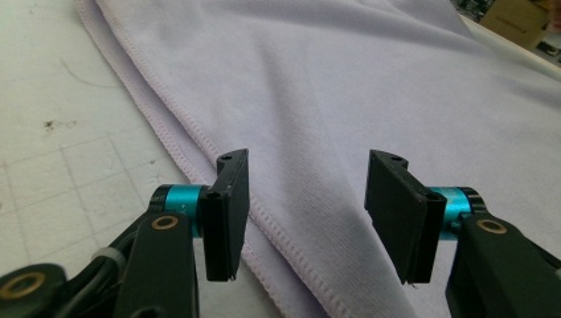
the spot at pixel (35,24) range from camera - 18 centimetres.
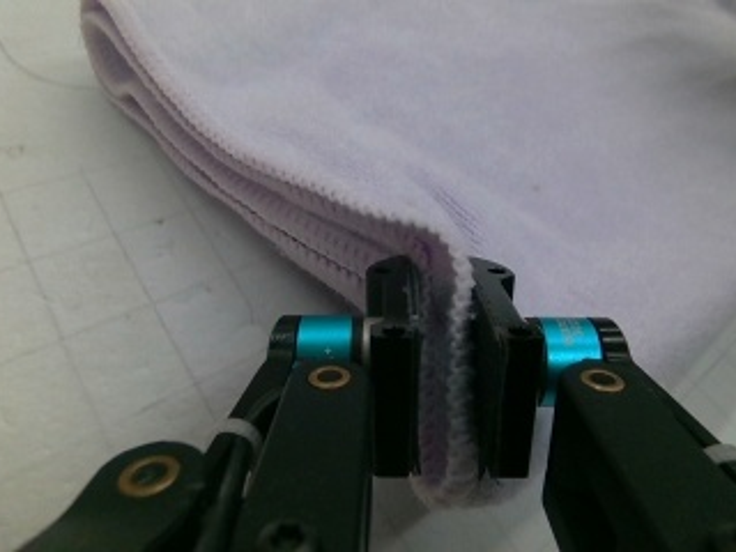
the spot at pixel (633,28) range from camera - 25 centimetres.
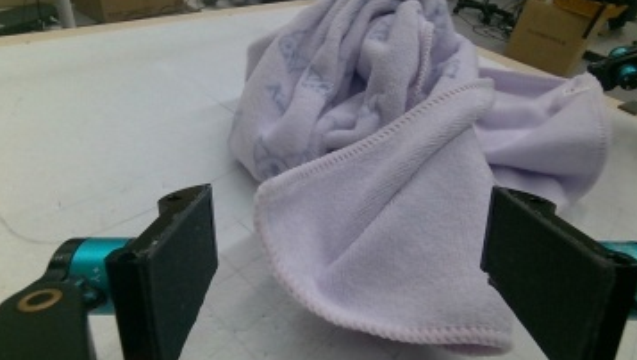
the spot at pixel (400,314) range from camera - 13 centimetres.
